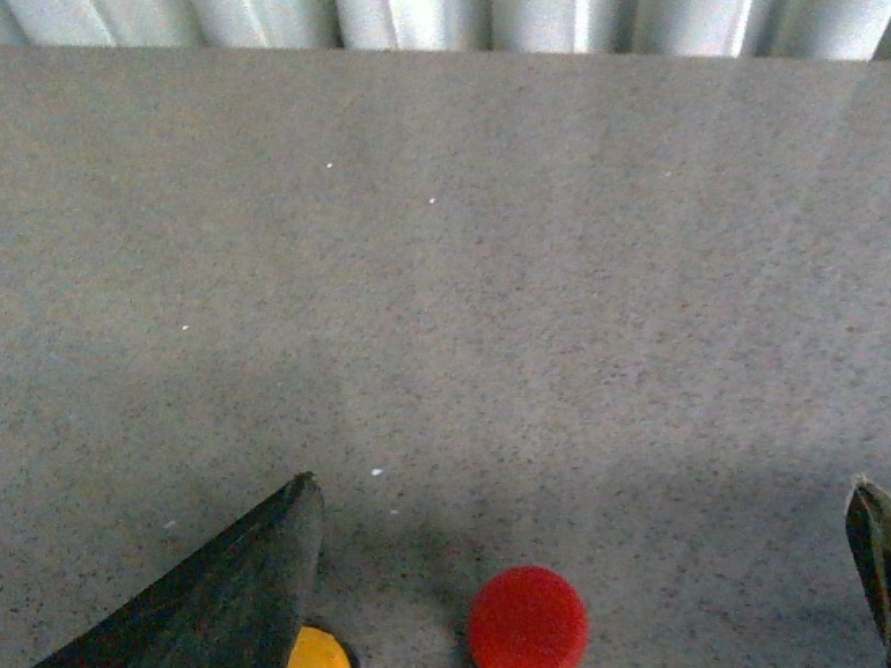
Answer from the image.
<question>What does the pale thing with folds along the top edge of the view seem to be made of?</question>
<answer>It looks like it could be fabric, hanging in folds like a curtain.</answer>
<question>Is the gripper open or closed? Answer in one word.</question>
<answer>Open</answer>
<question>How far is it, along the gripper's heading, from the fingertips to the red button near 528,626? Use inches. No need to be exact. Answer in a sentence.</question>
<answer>The red button near 528,626 is 2 inches ahead.</answer>
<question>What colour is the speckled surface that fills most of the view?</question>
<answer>It is a brownish grey.</answer>
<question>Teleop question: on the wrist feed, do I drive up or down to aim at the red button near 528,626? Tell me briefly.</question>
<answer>Down, as the camera sees it.</answer>
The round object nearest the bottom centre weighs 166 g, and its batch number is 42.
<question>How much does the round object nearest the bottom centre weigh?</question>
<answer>166 g</answer>
